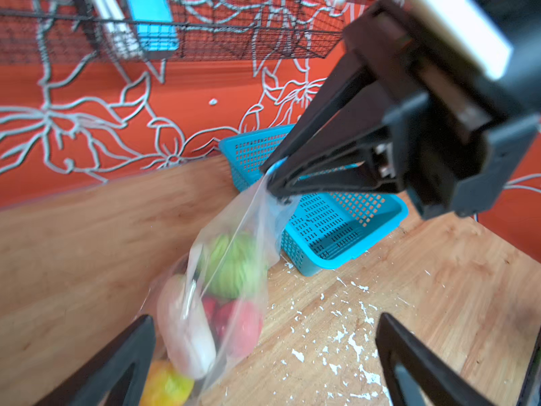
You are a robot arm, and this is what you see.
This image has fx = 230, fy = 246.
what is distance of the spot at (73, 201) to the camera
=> about 45.6 centimeters
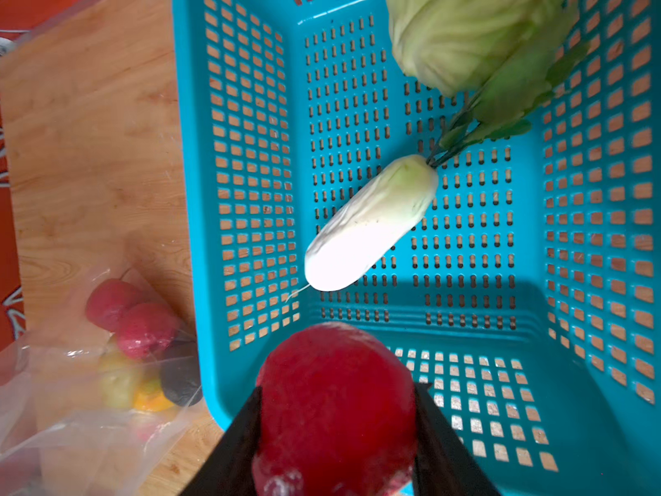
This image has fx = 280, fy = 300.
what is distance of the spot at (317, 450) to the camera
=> about 6.7 centimeters
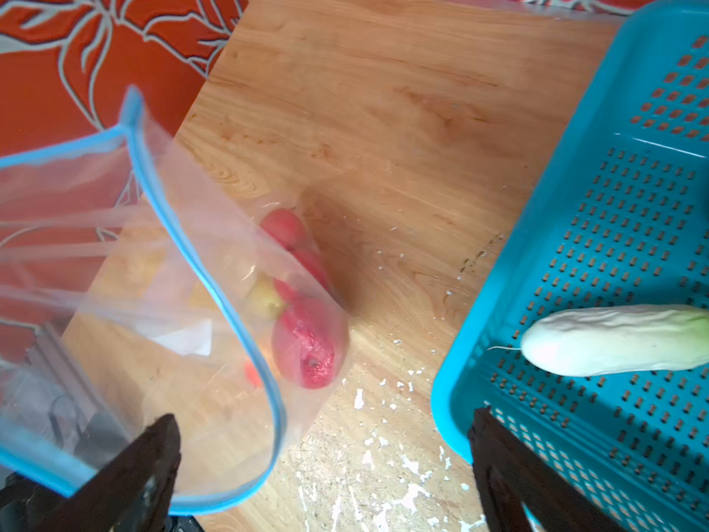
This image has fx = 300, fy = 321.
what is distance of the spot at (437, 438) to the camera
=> about 31.7 centimeters
